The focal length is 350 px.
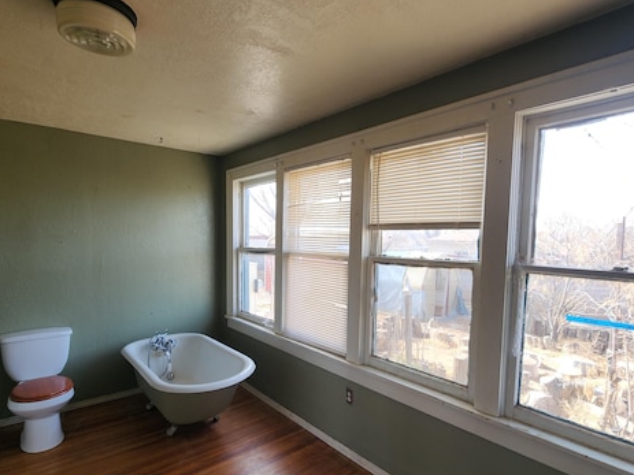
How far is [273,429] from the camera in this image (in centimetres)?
273

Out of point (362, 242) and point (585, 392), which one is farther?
point (362, 242)

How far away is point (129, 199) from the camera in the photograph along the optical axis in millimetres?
3456

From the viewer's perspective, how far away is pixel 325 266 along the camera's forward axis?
271 cm

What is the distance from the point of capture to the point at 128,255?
11.3 feet

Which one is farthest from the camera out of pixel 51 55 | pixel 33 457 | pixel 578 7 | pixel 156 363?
pixel 156 363

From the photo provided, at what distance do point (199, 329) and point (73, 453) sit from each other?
1578mm

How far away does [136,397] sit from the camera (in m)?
3.37

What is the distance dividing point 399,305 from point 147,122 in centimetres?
237

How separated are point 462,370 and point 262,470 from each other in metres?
1.47

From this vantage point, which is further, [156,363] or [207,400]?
[156,363]

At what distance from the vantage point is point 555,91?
4.93ft

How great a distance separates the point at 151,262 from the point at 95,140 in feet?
3.81

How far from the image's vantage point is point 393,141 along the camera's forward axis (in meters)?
2.16

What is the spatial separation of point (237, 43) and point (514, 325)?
6.05 ft

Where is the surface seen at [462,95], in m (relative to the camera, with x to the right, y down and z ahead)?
(0.75, -0.71, 1.84)

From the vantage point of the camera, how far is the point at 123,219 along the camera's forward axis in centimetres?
343

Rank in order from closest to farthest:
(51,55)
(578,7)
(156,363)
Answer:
1. (578,7)
2. (51,55)
3. (156,363)

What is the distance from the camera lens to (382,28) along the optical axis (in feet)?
5.15

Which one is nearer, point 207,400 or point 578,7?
point 578,7

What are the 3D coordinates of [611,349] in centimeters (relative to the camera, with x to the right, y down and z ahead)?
(123, 47, 136)

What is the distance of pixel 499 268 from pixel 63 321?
11.3ft

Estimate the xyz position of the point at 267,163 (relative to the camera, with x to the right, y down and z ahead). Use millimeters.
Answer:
(-424, -633, 3255)
